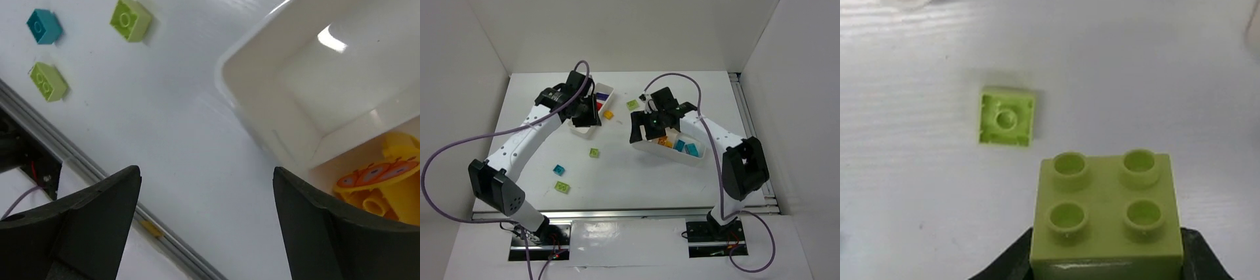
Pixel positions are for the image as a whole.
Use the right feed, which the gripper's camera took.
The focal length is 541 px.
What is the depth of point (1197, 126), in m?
0.37
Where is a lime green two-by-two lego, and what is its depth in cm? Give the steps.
Position in the image: (1102, 221)
Edge pixels: (1033, 231), (1180, 228)
Size in the image = sqrt((1180 - 1033)^2 + (231 - 228)^2) = 147 px
Physical size ≈ 3.4 cm
Distance from the camera = focal length * physical size / size in the image = 541 * 3.4 / 147 = 12.5 cm
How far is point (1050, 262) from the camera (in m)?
0.12
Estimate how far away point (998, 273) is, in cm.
10.8
